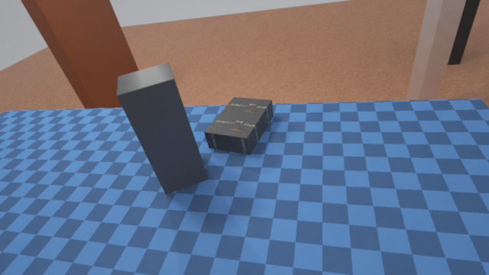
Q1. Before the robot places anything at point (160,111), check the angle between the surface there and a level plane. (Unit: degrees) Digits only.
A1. 90

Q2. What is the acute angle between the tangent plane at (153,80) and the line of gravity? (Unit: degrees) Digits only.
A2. 89

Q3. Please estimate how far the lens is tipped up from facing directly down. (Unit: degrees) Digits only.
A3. 53

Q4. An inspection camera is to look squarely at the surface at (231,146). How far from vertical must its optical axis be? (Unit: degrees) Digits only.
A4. 90

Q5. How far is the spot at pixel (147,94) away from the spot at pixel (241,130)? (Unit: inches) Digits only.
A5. 9

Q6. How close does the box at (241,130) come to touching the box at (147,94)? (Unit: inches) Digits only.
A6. 1

